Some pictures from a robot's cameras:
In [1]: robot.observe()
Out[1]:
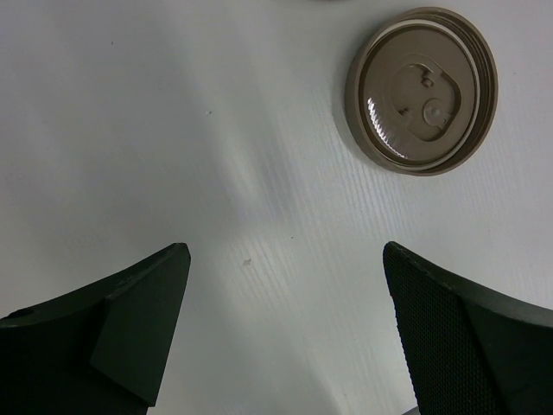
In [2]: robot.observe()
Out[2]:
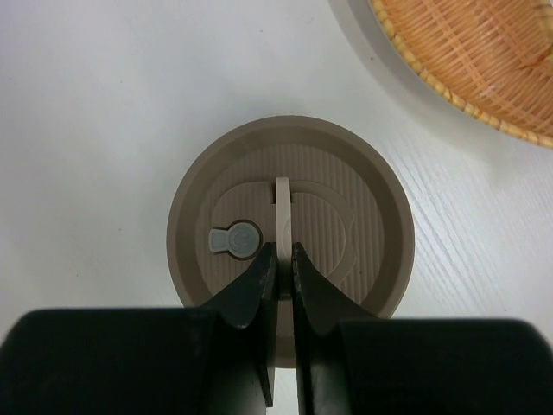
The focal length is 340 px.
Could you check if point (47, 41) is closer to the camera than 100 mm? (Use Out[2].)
no
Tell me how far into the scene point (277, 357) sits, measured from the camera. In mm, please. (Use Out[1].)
approx. 263 mm
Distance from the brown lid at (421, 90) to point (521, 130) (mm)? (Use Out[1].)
approx. 105 mm
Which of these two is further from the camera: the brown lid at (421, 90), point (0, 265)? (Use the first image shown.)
the brown lid at (421, 90)
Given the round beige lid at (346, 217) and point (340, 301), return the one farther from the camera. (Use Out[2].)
the round beige lid at (346, 217)
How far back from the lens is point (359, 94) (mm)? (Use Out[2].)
approx. 246 mm
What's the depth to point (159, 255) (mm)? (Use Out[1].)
approx. 126 mm
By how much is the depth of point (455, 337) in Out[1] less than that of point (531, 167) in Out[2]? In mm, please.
169 mm
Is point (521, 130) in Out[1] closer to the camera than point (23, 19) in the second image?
no
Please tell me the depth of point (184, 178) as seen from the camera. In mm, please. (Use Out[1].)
approx. 226 mm
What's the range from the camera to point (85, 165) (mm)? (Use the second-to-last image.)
approx. 211 mm
